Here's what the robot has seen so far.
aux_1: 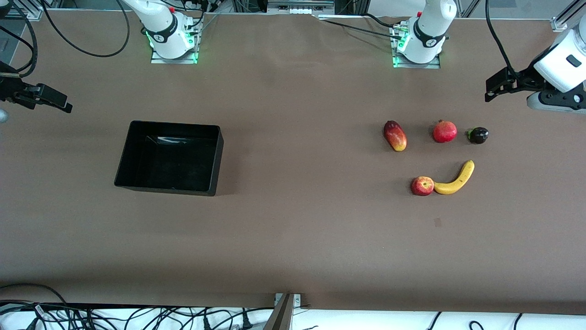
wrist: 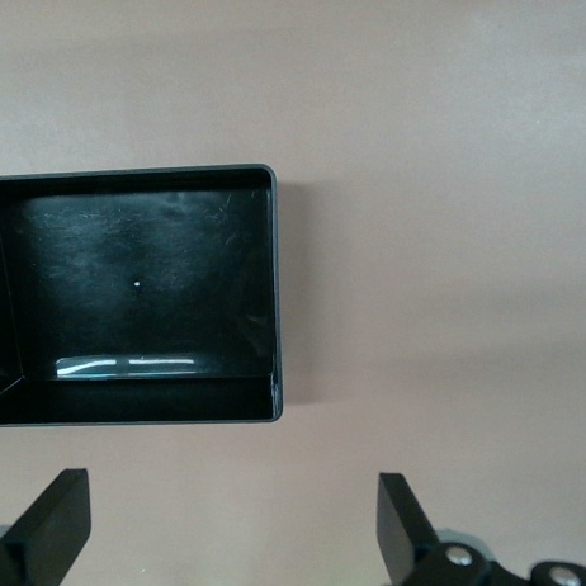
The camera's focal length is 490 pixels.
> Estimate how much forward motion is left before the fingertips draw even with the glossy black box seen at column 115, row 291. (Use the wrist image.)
366mm
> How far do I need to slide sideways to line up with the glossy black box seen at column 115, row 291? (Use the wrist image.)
152mm left
